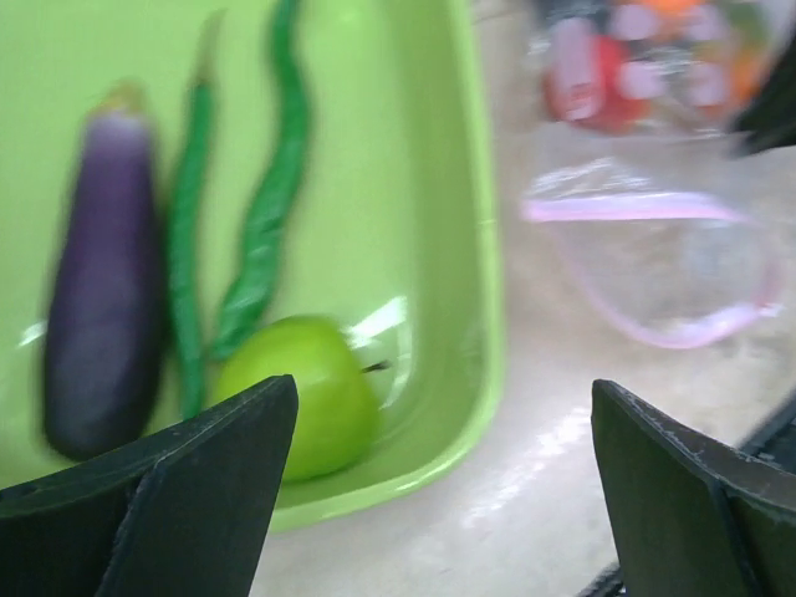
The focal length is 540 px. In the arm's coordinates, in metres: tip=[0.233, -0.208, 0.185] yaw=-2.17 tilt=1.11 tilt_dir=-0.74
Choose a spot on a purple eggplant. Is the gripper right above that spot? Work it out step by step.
Purple eggplant: at (107, 314)
Spot straight below the gripper: (385, 409)
Offset right in the image ≈ -0.124 m
Offset up in the image ≈ 0.039 m
Image right, in the arm's axes = (cos(yaw), sin(yaw)) = (cos(-2.17), sin(-2.17)) = (-0.564, -0.826)
Image up, in the arm's axes = (-sin(yaw), cos(yaw)) = (0.826, -0.564)
Move = offset right × image right + offset up × image up = -0.124 × (-0.564, -0.826) + 0.039 × (0.826, -0.564) = (0.102, 0.080) m
Goal = tip + move = (0.233, -0.208) + (0.102, 0.080) = (0.335, -0.128) m
Distance to move = √(0.102² + 0.080²) = 0.130 m
Lined up (within 0.02 m)? 0.130 ≥ 0.02, so no
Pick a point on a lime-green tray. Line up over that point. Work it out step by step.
Lime-green tray: at (389, 268)
Spot straight below the gripper: (385, 409)
Offset right in the image ≈ 0.006 m
Offset up in the image ≈ 0.087 m
Image right, in the arm's axes = (cos(yaw), sin(yaw)) = (cos(-2.17), sin(-2.17)) = (-0.564, -0.826)
Image up, in the arm's axes = (-sin(yaw), cos(yaw)) = (0.826, -0.564)
Move = offset right × image right + offset up × image up = 0.006 × (-0.564, -0.826) + 0.087 × (0.826, -0.564) = (0.068, -0.054) m
Goal = tip + move = (0.233, -0.208) + (0.068, -0.054) = (0.301, -0.262) m
Distance to move = √(0.068² + (-0.054)²) = 0.087 m
Lined up before moving (within 0.02 m)? 0.087 ≥ 0.02, so no
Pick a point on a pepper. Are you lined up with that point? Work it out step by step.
Pepper: at (250, 292)
Spot straight below the gripper: (385, 409)
Offset right in the image ≈ -0.069 m
Offset up in the image ≈ 0.061 m
Image right, in the arm's axes = (cos(yaw), sin(yaw)) = (cos(-2.17), sin(-2.17)) = (-0.564, -0.826)
Image up, in the arm's axes = (-sin(yaw), cos(yaw)) = (0.826, -0.564)
Move = offset right × image right + offset up × image up = -0.069 × (-0.564, -0.826) + 0.061 × (0.826, -0.564) = (0.089, 0.023) m
Goal = tip + move = (0.233, -0.208) + (0.089, 0.023) = (0.322, -0.185) m
Distance to move = √(0.089² + 0.023²) = 0.092 m
Lined up (within 0.02 m)? 0.092 ≥ 0.02, so no
